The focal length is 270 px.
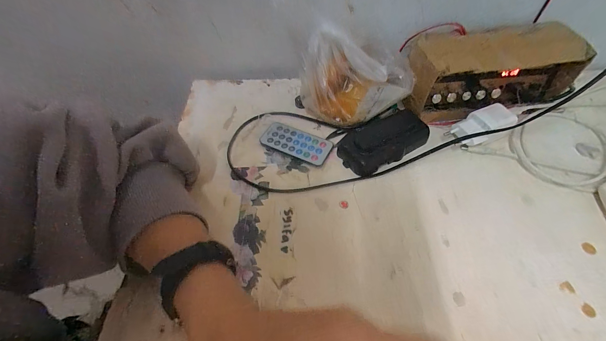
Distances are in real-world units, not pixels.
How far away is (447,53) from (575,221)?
201 mm

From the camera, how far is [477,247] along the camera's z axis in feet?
0.80

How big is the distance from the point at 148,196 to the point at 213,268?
102 mm

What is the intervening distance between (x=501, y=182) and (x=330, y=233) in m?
0.19

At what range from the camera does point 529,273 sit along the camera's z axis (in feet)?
0.76

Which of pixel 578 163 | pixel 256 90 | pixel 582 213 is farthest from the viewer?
pixel 256 90

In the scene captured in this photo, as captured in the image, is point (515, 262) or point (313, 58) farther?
point (313, 58)

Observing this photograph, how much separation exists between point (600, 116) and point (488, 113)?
155 millimetres

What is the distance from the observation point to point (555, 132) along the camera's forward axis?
1.021 ft

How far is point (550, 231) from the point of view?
249 millimetres

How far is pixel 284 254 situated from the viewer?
0.25 metres

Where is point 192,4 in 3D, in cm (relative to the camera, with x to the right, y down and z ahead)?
(-12.8, -19.2, 31.2)

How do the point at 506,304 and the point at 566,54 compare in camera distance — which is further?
the point at 566,54

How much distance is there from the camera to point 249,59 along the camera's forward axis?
1.297ft

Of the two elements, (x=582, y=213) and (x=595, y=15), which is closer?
(x=582, y=213)

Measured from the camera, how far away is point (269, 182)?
11.76 inches

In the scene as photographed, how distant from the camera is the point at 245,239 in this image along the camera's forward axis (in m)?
0.26

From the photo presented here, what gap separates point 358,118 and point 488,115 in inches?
5.58

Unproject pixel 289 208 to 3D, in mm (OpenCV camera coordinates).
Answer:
(-14, 39, 278)

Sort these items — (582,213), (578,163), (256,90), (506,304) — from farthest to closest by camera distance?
1. (256,90)
2. (578,163)
3. (582,213)
4. (506,304)

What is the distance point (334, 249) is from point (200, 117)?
25.0 centimetres

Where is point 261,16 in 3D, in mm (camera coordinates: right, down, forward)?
(-48, -178, 311)

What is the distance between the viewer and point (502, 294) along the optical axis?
0.22 m
